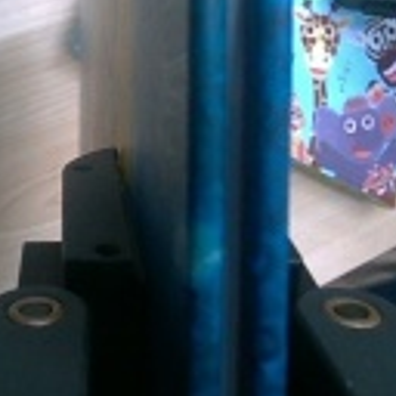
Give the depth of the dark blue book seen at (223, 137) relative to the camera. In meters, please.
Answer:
0.064 meters
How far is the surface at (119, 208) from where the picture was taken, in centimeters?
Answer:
9.9 centimeters
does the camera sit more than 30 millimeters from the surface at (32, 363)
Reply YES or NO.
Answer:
YES
